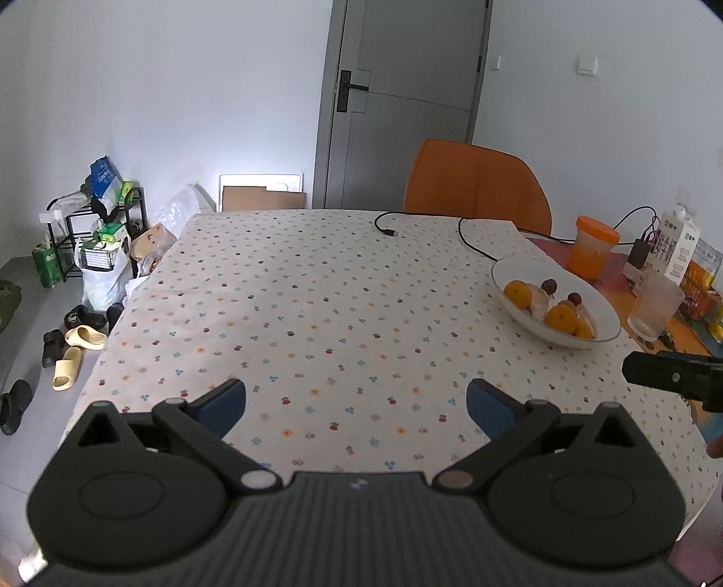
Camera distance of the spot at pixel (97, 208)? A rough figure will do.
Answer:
I'd estimate 1.36 meters.
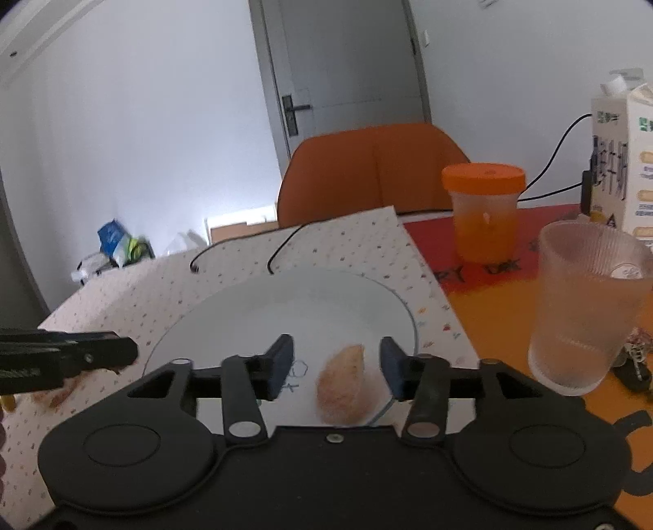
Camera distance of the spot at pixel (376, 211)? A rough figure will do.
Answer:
I'd estimate 0.53 meters.
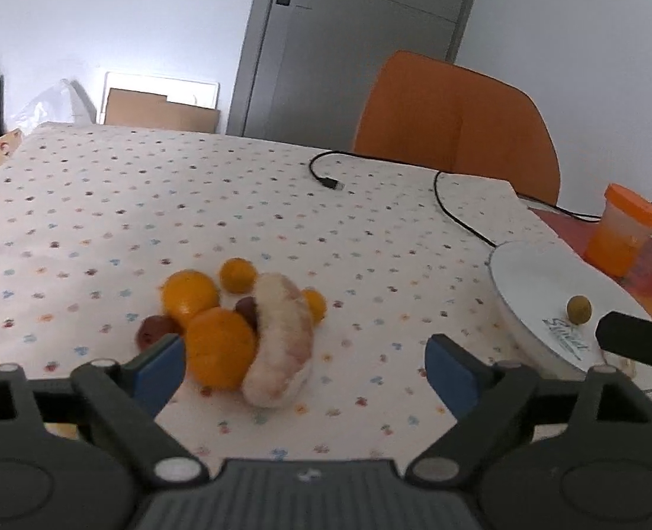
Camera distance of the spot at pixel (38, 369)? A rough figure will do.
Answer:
I'd estimate 0.20 meters.
